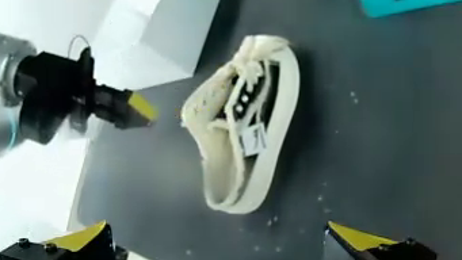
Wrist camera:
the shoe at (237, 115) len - 239mm.
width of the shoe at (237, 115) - 138mm.
